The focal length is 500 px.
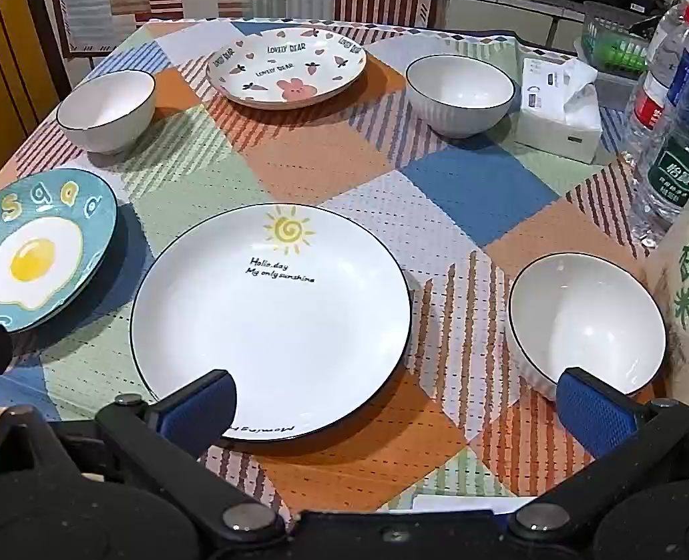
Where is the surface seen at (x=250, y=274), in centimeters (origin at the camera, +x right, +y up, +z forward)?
(-7.6, 0.4, 39.4)

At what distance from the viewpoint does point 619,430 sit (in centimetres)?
9.3

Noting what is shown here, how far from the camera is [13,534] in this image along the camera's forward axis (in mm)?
48

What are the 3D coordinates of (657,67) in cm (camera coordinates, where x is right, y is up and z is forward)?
(32.2, 22.2, 41.0)

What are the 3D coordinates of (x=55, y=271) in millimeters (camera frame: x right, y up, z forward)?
(-261, 5, 395)

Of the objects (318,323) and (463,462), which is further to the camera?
(318,323)

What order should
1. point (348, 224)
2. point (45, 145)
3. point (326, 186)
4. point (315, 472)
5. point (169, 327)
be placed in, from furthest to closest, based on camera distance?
point (45, 145) > point (326, 186) > point (348, 224) > point (169, 327) > point (315, 472)

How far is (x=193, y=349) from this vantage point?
351 mm

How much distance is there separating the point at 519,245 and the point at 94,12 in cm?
173.9

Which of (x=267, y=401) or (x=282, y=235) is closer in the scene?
(x=267, y=401)

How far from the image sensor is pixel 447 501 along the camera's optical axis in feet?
0.933

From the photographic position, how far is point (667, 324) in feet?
0.981

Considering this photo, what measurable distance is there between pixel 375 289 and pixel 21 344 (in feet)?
0.993

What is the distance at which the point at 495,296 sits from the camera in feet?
1.272

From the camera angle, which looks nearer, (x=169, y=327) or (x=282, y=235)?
(x=169, y=327)

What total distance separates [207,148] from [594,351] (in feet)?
1.385

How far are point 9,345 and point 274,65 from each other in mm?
544

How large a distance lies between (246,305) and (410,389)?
0.138m

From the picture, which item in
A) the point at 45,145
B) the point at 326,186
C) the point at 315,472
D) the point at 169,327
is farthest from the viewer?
the point at 45,145

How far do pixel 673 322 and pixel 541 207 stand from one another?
195 mm

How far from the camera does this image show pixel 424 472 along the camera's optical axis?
0.300 meters

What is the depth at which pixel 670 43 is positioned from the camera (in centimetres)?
38.9

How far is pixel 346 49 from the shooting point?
1.968 ft
